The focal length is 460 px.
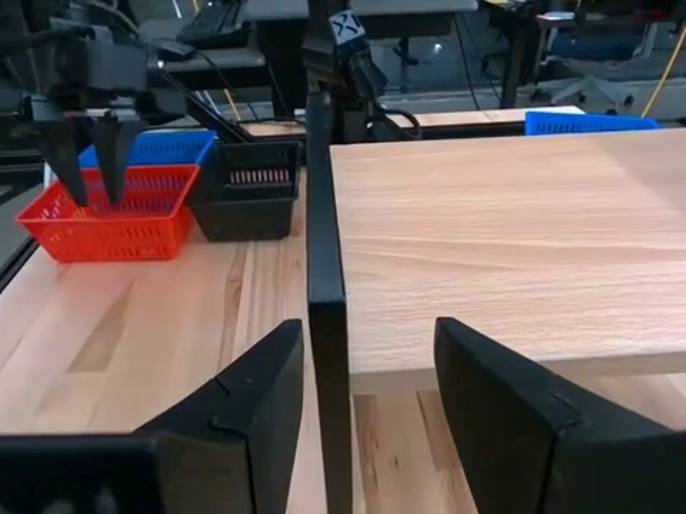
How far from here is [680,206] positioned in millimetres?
235

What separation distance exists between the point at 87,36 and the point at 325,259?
30.1 cm

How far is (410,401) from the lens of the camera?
1.068ft

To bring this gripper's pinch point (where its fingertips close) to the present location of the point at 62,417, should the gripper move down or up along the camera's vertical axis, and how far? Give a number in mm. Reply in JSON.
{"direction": "down", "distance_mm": 94}

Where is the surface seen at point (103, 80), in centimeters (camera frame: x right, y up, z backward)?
(-17.0, 12.6, -32.7)

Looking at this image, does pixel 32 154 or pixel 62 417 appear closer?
pixel 62 417

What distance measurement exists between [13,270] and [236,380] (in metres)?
0.512

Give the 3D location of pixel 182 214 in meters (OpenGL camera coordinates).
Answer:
(-0.168, 0.044, -0.483)

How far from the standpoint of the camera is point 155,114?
0.400m

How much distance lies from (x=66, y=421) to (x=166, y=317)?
0.114 m

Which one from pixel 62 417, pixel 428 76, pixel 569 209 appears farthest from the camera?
pixel 428 76

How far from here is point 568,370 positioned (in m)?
0.159

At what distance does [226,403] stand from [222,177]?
0.567 meters

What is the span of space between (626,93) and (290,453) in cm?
359.6

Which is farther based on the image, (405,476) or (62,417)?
(62,417)

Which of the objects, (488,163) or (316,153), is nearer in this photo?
(316,153)

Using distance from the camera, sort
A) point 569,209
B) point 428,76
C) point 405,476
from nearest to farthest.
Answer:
point 569,209, point 405,476, point 428,76

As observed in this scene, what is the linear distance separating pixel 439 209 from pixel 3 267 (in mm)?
470

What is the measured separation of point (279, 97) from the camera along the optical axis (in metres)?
1.041

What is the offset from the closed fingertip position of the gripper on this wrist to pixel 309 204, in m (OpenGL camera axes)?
(-0.021, 0.039, -0.068)

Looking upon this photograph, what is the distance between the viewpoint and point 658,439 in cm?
4.5

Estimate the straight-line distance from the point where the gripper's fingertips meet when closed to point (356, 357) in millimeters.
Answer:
52

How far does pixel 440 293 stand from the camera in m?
0.185

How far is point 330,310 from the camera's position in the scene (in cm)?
13.5

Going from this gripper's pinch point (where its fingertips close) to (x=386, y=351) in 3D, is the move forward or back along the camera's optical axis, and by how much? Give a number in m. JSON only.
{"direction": "forward", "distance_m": 0.051}

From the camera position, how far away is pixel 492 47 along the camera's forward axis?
3226 mm

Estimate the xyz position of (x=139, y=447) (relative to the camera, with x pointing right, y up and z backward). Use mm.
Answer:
(-15, -14, -35)
